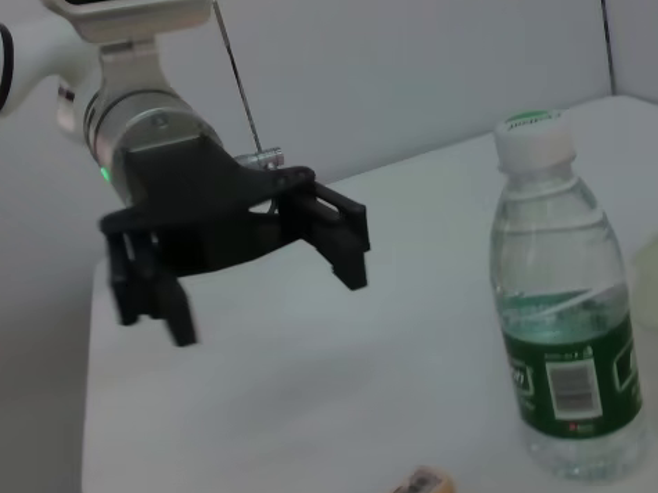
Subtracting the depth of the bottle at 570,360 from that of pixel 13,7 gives 15.8 in.
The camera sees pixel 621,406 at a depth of 15.2 in.
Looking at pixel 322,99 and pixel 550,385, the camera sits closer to pixel 550,385.
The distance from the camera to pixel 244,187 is 14.4 in.
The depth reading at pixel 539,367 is 15.1 in.
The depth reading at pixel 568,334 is 14.6 in.
